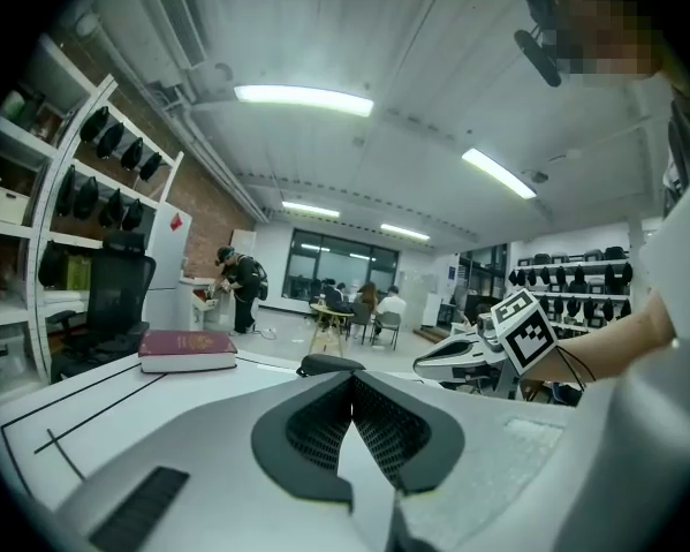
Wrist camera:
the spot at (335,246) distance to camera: 486.9 centimeters
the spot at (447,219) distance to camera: 338.8 centimeters
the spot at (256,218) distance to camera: 460.8 centimeters
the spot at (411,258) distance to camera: 501.0 centimeters
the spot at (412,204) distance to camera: 322.6 centimeters
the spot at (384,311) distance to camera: 308.1 centimeters
